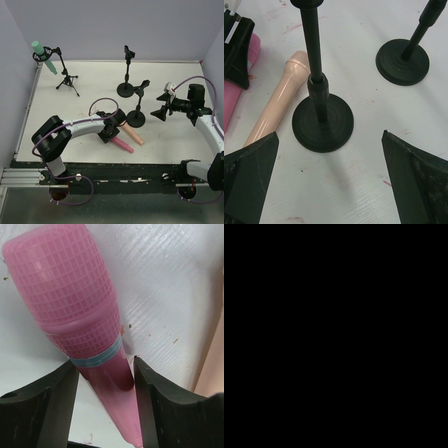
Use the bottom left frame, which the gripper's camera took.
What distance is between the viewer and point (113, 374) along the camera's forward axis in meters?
0.12

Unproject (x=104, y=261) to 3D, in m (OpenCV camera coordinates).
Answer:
(-0.004, -0.045, 0.111)

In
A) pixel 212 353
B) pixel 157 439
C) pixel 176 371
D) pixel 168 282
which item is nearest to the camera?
pixel 157 439

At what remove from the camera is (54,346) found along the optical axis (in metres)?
0.14

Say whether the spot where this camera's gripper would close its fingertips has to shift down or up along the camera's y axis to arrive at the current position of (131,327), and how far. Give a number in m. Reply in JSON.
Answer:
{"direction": "up", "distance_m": 0.027}

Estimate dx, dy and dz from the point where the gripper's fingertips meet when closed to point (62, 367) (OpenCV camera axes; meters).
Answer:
(-0.027, 0.000, -0.031)

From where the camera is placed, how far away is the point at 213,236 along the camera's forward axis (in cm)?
11.2

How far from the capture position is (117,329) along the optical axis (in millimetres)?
107

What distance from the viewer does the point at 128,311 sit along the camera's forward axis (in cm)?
13.3

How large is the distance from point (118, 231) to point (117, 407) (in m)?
0.12

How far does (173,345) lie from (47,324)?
4.39 inches

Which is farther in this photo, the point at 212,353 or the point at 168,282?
the point at 212,353

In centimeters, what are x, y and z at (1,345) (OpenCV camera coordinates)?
(-8.1, 0.7, 13.3)

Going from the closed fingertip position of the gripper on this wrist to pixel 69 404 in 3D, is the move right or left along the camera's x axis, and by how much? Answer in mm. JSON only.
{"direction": "left", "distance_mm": 22}

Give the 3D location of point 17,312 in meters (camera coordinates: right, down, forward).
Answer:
(-0.063, -0.015, 0.121)

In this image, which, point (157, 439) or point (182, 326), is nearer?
point (157, 439)

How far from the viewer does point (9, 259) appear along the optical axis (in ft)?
0.25

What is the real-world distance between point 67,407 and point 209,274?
5.08 inches

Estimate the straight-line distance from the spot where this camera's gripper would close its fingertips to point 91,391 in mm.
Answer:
47

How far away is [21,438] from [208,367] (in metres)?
0.15

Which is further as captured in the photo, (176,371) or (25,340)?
(176,371)

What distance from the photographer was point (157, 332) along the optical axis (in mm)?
149

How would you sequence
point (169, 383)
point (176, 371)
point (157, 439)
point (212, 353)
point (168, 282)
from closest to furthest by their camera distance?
point (157, 439), point (169, 383), point (168, 282), point (212, 353), point (176, 371)

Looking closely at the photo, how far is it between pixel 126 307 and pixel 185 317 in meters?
0.05

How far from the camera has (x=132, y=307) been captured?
132 mm

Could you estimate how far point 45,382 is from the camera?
9.2cm

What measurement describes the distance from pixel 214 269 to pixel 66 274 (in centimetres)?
10.4
